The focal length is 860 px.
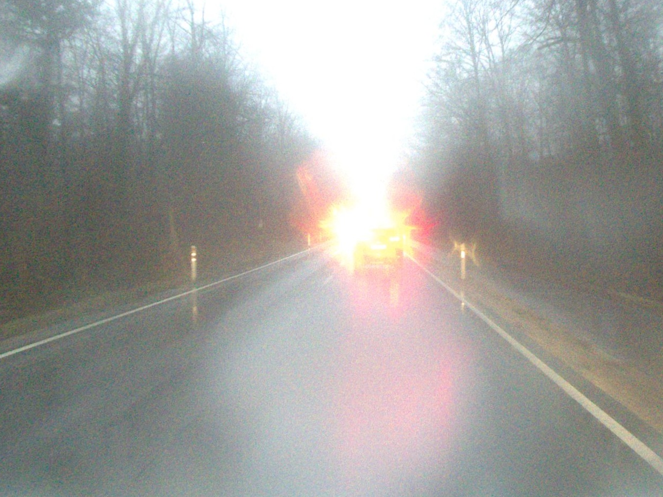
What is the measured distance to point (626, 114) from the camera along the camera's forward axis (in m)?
38.1

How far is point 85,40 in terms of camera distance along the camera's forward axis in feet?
106

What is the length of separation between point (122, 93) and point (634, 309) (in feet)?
103

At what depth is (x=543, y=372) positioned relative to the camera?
9757 millimetres

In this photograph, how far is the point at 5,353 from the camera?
37.2 feet

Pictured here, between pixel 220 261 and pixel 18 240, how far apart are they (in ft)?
20.7

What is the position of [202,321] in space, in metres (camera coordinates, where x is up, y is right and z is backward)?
(-2.16, -3.96, -27.13)

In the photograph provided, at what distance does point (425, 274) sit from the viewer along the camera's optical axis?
2925 cm

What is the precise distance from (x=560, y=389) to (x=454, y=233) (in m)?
18.7

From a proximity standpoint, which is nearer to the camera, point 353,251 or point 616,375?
point 616,375

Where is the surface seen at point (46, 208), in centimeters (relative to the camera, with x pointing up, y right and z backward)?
(120, -901, -2816)

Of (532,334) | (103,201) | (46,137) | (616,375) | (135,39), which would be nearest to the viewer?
(616,375)

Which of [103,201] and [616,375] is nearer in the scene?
[616,375]

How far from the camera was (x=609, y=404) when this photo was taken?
288 inches

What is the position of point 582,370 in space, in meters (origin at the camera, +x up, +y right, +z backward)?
(-1.32, 2.84, -9.64)

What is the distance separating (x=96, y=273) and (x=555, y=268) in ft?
66.4

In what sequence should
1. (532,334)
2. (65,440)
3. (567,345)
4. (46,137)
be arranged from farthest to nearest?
(46,137)
(532,334)
(567,345)
(65,440)

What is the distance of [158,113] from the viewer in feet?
116

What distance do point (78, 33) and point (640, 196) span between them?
22.5m

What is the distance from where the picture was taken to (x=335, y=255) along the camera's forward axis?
2938cm

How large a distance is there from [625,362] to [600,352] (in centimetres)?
85

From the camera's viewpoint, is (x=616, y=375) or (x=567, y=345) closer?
(x=616, y=375)

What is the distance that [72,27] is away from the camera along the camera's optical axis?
32540mm
